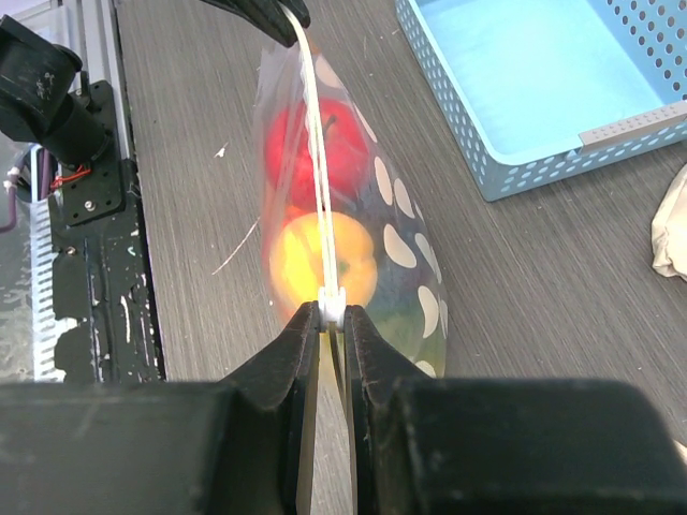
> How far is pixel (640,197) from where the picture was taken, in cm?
36.8
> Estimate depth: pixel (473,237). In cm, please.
38.1
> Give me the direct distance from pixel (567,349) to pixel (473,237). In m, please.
0.119
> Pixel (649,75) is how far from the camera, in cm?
39.8
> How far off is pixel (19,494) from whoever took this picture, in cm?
2.9
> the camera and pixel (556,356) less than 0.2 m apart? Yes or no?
No.
